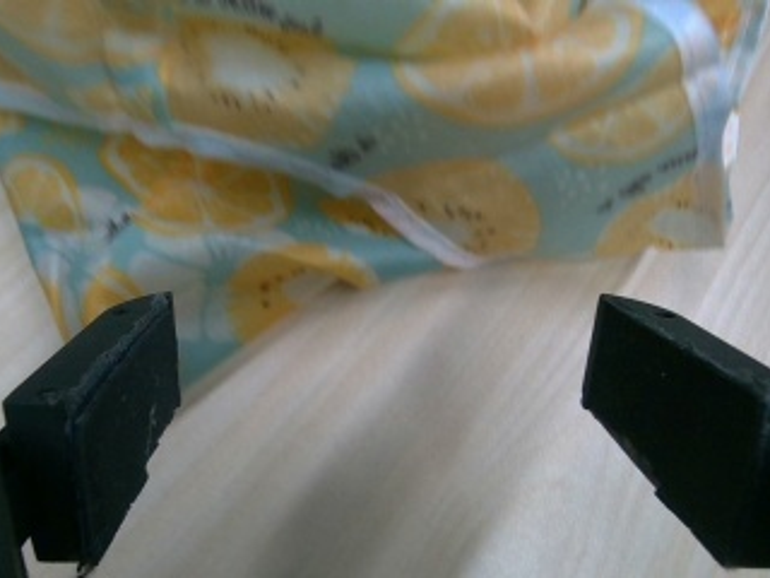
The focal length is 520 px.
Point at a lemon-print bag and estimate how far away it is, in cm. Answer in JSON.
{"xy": [256, 150], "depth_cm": 11.5}
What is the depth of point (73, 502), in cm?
6.3
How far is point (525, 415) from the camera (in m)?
0.142
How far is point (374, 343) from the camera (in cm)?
14.7
